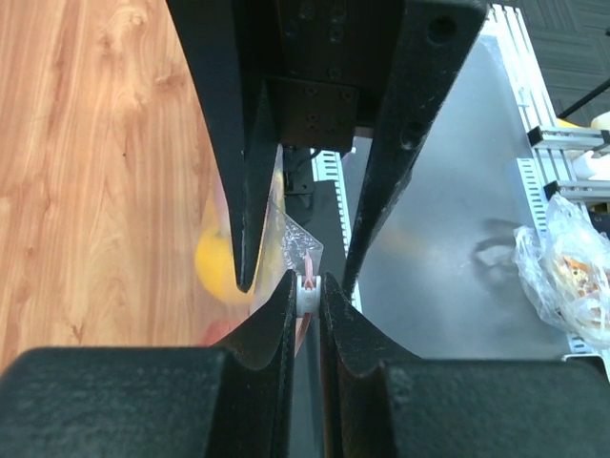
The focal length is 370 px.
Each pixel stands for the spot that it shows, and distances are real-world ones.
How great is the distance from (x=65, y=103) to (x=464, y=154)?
2.002 ft

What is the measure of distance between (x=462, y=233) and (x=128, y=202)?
1.597ft

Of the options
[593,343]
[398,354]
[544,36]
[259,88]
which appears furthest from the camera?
[544,36]

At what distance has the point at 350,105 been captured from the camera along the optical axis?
0.151m

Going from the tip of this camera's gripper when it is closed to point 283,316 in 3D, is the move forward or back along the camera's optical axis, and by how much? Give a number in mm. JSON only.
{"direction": "back", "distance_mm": 50}

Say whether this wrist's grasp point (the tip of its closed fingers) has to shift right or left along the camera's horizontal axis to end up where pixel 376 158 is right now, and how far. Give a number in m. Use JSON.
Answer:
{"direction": "right", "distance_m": 0.023}

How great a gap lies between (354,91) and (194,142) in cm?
42.4

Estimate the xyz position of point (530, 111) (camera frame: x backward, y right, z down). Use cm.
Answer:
(-71.4, 42.5, -23.4)

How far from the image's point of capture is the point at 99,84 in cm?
51.0

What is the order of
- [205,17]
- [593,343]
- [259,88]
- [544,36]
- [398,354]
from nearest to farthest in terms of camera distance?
[398,354] < [205,17] < [259,88] < [593,343] < [544,36]

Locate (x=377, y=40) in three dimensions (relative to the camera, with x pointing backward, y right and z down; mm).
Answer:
(-119, 21, -62)

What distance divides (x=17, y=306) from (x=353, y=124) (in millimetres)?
441

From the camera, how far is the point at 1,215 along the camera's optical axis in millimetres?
429

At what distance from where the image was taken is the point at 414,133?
0.122m

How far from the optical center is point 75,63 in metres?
0.510

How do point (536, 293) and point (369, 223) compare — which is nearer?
point (369, 223)

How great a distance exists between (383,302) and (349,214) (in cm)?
13.5

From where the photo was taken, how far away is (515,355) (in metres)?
0.543

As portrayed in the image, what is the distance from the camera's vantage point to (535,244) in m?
0.580

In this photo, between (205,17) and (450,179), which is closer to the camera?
(205,17)

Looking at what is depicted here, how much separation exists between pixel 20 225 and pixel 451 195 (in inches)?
23.45

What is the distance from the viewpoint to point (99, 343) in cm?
41.6

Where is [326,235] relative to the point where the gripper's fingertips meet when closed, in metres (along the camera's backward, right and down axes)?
(-0.374, 0.022, -0.016)

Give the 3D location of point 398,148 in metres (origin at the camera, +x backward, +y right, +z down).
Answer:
(-0.125, 0.029, -0.028)

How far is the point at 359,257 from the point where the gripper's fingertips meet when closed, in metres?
0.023

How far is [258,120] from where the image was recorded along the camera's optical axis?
147mm

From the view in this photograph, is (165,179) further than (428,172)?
No
